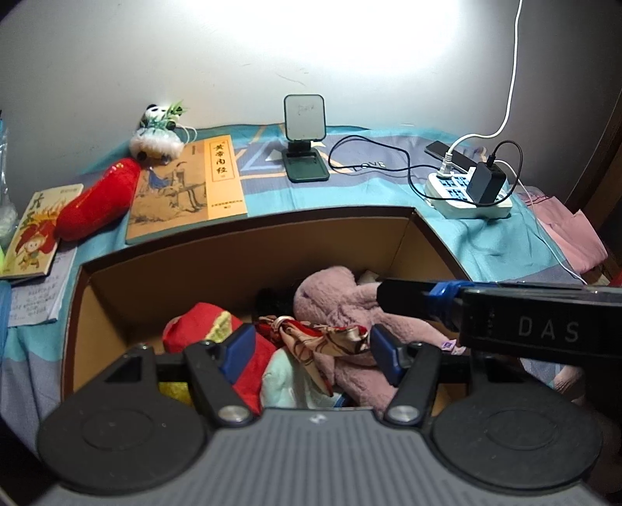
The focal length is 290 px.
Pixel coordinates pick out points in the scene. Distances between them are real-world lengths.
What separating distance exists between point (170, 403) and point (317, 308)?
0.189 m

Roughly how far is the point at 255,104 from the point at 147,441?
0.568 m

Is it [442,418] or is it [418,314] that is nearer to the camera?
[442,418]

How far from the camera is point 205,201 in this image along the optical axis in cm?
38.8

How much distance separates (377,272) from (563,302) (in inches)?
10.73

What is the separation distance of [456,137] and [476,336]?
2.369 ft

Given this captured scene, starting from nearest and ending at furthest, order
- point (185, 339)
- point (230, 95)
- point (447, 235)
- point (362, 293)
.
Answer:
point (185, 339), point (362, 293), point (447, 235), point (230, 95)

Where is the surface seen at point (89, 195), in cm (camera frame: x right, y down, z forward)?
(-34.5, -9.4, 32.2)

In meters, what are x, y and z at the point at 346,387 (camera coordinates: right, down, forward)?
(0.019, 0.101, 0.210)

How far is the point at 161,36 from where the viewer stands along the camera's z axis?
325mm

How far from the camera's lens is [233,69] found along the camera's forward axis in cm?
42.4

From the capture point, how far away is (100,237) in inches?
13.83

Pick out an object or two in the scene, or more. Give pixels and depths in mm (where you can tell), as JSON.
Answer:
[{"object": "pink plush", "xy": [342, 308], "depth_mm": 235}, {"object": "red chili plush", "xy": [97, 202], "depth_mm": 328}, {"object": "patterned scarf", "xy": [323, 339]}, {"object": "panda plush", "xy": [159, 132], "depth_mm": 406}, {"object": "cardboard box", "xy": [241, 249], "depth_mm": 248}, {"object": "phone stand", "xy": [305, 140], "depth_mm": 455}]

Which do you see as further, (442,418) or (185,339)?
(185,339)

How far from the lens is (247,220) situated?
9.27 inches

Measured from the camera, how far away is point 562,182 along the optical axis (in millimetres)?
954

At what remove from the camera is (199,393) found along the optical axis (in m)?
0.069

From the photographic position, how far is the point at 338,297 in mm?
243
